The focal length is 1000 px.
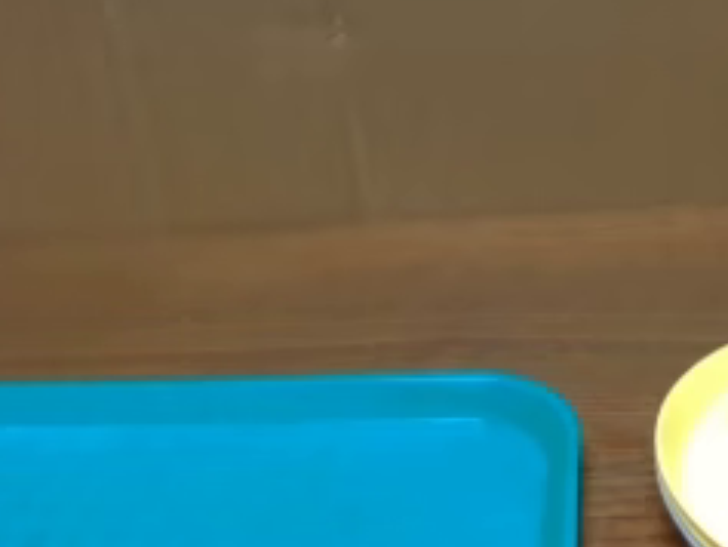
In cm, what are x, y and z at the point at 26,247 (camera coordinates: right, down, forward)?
(-22.7, -1.8, 71.2)

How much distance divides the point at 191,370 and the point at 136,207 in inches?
8.53

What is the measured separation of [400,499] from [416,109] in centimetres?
30.2

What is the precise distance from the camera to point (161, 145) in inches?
26.87

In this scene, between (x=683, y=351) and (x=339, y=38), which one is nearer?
(x=683, y=351)

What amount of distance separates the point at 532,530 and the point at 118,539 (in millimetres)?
162

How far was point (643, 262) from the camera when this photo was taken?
1.807ft

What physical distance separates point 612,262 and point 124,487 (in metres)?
0.286

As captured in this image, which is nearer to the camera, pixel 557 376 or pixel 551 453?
pixel 551 453

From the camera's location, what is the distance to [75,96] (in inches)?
26.84

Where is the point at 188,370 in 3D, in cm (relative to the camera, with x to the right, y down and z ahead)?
(-8.7, 4.9, 52.5)

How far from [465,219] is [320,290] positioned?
0.118 metres

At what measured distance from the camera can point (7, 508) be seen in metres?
0.437

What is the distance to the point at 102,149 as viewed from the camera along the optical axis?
69.4cm

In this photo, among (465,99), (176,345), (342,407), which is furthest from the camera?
(465,99)

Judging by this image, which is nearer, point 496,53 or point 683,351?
point 683,351

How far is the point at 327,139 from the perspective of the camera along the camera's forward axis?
25.71 inches

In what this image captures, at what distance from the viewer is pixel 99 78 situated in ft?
2.205

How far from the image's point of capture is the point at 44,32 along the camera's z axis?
667mm

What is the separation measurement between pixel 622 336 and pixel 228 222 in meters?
0.312

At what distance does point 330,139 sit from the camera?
653 millimetres

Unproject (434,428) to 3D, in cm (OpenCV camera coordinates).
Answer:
(3.2, 6.7, 43.5)

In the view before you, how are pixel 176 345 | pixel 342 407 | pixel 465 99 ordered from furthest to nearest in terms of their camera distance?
pixel 465 99 > pixel 176 345 > pixel 342 407
